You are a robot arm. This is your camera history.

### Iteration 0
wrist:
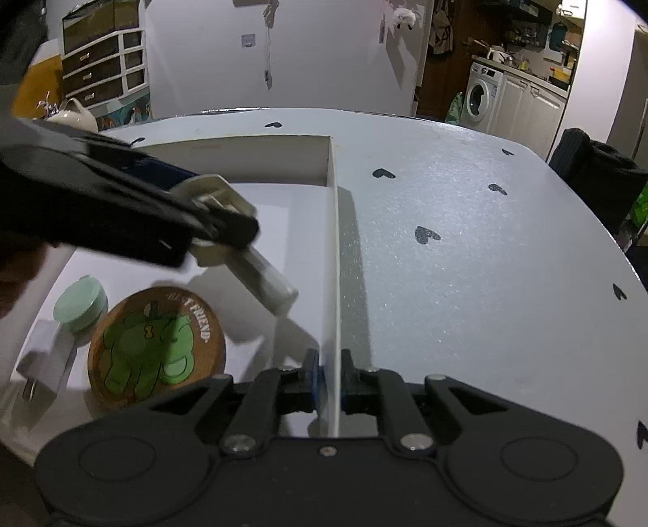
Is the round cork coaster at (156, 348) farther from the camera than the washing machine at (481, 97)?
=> no
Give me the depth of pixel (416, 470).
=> 46 millimetres

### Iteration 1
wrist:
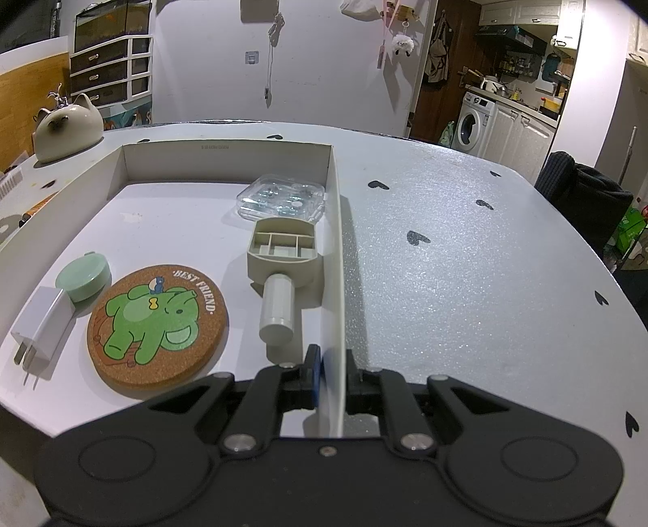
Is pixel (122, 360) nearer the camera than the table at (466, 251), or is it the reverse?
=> pixel (122, 360)
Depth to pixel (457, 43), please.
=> 2229 millimetres
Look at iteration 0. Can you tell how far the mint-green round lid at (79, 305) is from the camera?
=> 164 millimetres
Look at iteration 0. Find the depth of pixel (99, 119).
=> 789 millimetres
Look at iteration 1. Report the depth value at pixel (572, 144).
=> 1203 millimetres
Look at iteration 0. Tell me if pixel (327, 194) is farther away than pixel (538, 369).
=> yes
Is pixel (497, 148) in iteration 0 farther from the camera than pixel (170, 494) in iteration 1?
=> yes
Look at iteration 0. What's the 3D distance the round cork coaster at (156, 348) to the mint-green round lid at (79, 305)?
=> 81 millimetres
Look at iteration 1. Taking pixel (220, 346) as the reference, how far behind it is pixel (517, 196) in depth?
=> 275 millimetres
